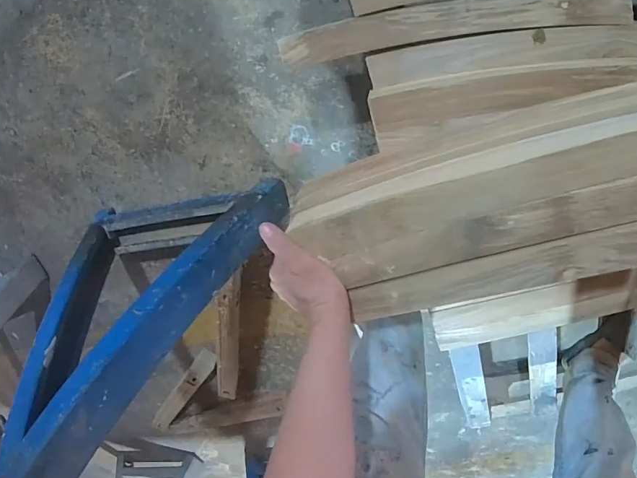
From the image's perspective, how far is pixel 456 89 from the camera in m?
0.488

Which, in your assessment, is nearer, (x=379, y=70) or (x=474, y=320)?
(x=379, y=70)

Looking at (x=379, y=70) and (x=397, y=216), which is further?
(x=379, y=70)

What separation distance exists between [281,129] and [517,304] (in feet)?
1.584

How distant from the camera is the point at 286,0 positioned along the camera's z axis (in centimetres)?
62.7

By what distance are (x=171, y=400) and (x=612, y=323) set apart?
113.9cm

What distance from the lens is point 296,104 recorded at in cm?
72.0

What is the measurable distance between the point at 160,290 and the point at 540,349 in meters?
0.694

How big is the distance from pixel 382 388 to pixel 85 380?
0.402 m

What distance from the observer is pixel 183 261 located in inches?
23.79

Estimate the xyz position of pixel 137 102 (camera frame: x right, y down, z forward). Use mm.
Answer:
(-339, -256, 748)

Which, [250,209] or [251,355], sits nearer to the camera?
[250,209]

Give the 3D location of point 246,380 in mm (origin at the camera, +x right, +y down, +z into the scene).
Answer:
(-206, 379, 1169)

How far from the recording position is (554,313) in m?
0.618

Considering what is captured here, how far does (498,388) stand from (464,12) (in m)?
0.794

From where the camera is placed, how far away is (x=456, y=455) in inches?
47.35

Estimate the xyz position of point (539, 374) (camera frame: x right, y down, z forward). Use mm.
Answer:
(453, 276, 806)

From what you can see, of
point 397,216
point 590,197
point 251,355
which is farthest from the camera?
point 251,355

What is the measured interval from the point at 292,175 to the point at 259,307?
337 millimetres

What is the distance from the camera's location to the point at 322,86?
696 mm

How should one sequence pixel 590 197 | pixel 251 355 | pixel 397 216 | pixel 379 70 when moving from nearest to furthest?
pixel 590 197 < pixel 397 216 < pixel 379 70 < pixel 251 355

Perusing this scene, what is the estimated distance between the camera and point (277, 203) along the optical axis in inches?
30.69

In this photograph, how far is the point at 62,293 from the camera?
0.616 meters
